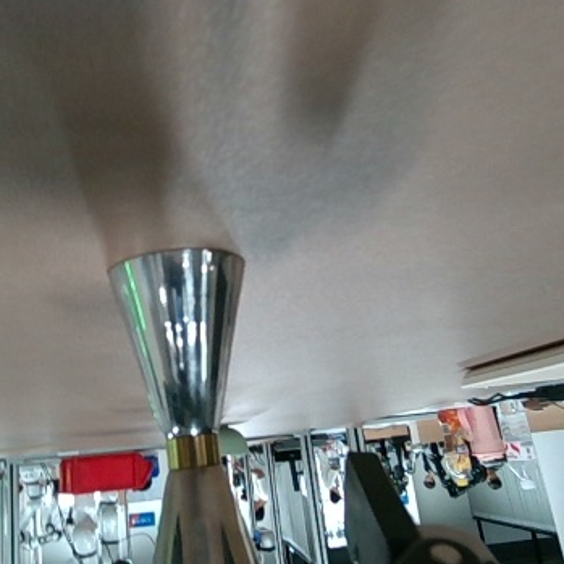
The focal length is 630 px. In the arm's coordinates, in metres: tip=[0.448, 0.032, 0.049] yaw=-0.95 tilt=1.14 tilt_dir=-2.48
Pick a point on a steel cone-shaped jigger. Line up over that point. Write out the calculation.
Steel cone-shaped jigger: at (175, 294)
Spot straight below the gripper: (167, 490)
Gap right in the picture ≈ 0.008 m
Gap up in the picture ≈ 0.009 m
Picture right, in the arm's axes = (cos(yaw), sin(yaw)) = (cos(-0.95), sin(-0.95)) = (0.582, -0.813)
Picture up, in the arm's axes = (-sin(yaw), cos(yaw)) = (0.813, 0.582)
Move = gap right × picture right + gap up × picture up = 0.008 × (0.582, -0.813) + 0.009 × (0.813, 0.582) = (0.012, -0.001) m
New position = tip + move = (0.448, 0.032) + (0.012, -0.001) = (0.460, 0.031) m
Distance to move = √(0.012² + (-0.001)²) = 0.012 m
Lined up before moving (within 0.02 m)? 0.012 < 0.02, so yes
